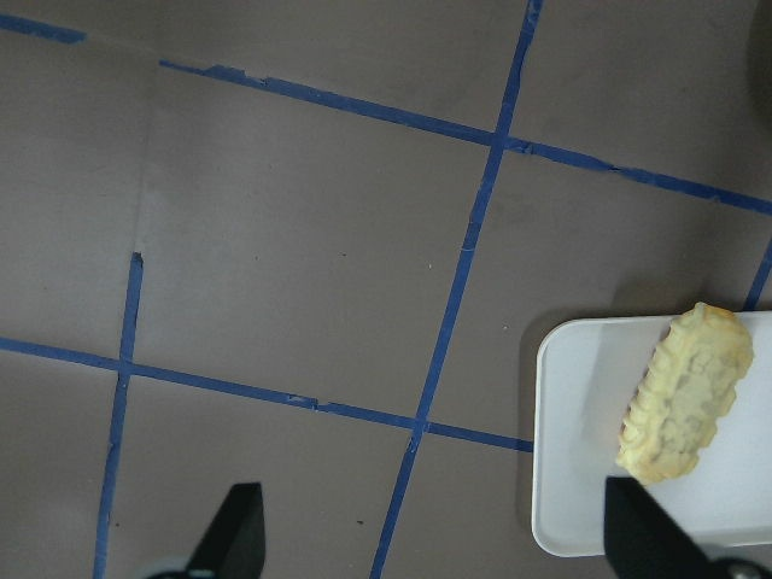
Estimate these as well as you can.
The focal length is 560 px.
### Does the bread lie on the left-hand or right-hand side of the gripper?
right

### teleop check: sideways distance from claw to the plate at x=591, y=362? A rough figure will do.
15 cm right

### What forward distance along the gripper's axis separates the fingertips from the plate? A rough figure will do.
approx. 30 cm

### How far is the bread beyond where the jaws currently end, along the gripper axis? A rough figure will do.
approx. 26 cm

